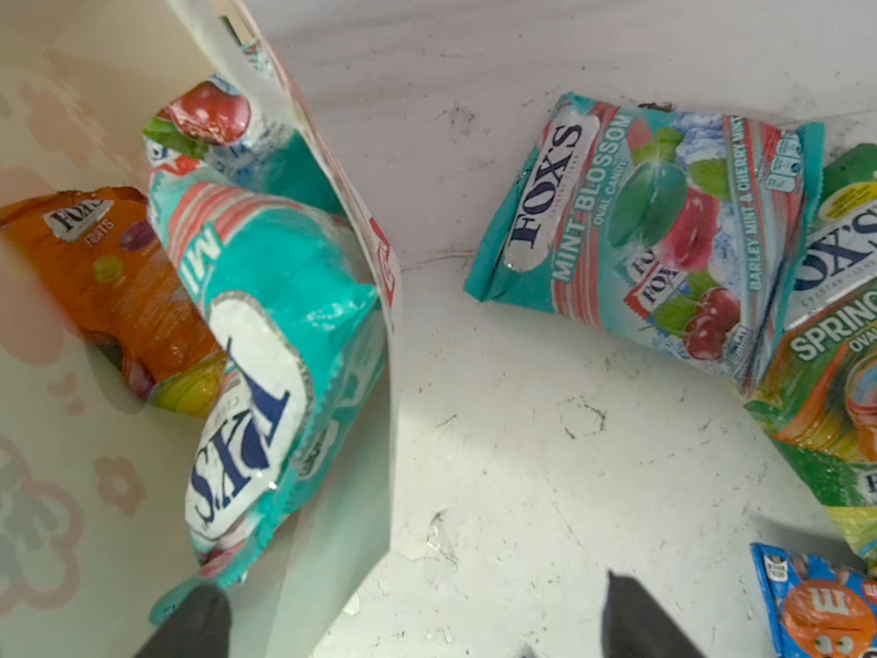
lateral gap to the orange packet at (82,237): 5 inches left
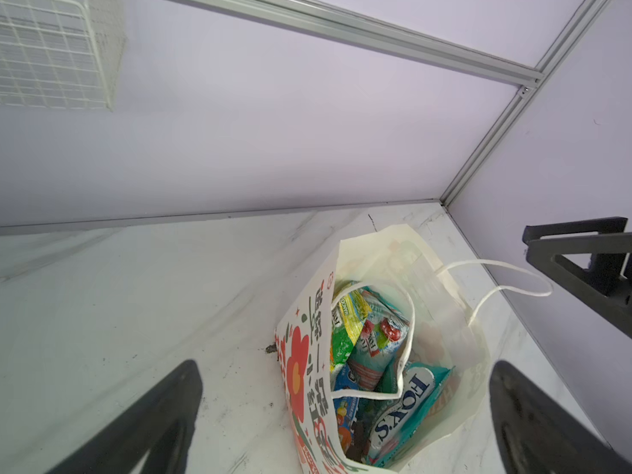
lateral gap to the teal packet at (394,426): 2 inches right
